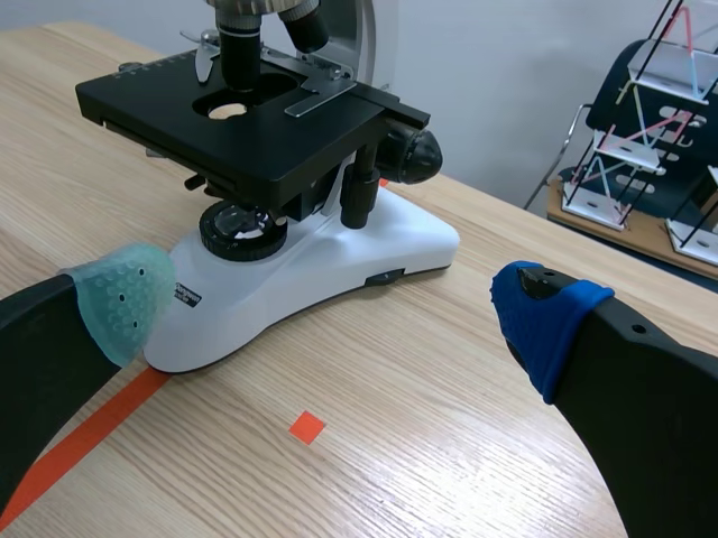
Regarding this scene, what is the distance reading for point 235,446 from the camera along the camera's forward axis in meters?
0.29

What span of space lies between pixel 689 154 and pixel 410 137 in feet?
4.09

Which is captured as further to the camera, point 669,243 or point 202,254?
point 669,243

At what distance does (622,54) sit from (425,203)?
35.54 inches

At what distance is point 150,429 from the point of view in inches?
11.52

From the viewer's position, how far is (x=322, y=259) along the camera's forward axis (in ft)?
1.17

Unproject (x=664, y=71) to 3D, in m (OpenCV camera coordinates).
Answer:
(0.672, -0.441, 0.974)

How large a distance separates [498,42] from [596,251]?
943mm

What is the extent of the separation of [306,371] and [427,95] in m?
1.21

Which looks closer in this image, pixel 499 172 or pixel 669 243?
pixel 669 243

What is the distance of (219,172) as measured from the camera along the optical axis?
0.698ft

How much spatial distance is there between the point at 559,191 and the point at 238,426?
1153mm

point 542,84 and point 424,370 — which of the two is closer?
point 424,370

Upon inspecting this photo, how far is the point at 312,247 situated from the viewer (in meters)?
0.35

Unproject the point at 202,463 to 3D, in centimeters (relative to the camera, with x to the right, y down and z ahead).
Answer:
(-10.7, 12.8, 28.3)

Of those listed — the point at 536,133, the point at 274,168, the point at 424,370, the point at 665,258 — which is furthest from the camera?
the point at 536,133

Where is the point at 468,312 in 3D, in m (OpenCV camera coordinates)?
(0.098, 0.044, 0.424)

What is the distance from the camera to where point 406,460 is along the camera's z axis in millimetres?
309

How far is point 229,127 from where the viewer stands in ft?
0.75

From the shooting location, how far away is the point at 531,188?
156.4 centimetres

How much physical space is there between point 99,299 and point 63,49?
31.27 inches

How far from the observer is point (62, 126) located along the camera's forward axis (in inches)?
20.77

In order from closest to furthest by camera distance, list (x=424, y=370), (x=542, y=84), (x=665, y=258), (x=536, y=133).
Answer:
(x=424, y=370), (x=665, y=258), (x=542, y=84), (x=536, y=133)
